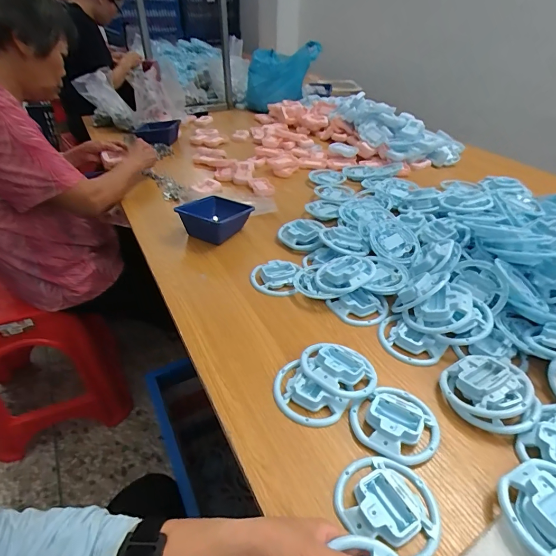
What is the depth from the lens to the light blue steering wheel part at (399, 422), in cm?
45.1
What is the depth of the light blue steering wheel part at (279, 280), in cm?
68.3
